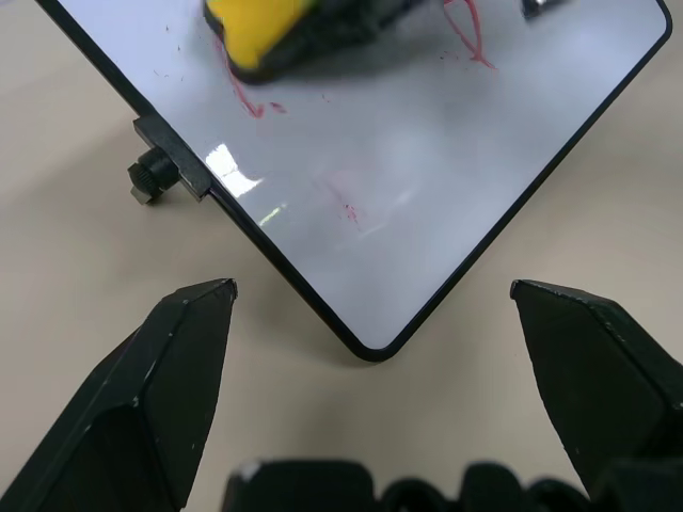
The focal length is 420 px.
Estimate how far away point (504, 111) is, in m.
0.202
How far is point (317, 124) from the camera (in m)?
0.165
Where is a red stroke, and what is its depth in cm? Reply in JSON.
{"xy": [477, 50], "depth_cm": 19.9}
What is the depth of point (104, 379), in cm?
6.2
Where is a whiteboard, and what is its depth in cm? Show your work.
Pixel: (376, 162)
Opposite edges: (363, 47), (363, 345)
Apparent span = 345 - 47 = 298 px
True span ~ 12.2 cm
Distance from the camera = focal length * true span / apparent span = 420 * 12.2 / 298 = 17.2 cm
